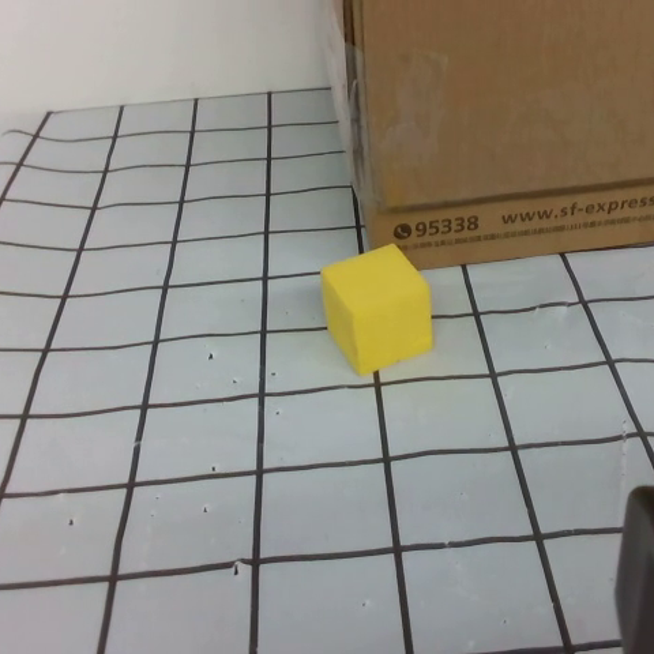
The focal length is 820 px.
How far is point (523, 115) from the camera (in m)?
0.35
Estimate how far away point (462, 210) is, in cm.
38.1
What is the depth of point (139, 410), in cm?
34.9
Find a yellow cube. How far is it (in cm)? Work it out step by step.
Position in the image: (376, 308)
Edges: (360, 255), (397, 361)
Apparent span = √((397 - 360)² + (361 - 255)²) = 112 px
Physical span ≈ 4.9 cm
Distance from the camera = focal length · physical span / apparent span = 820 · 4.9 / 112 = 35.9 cm
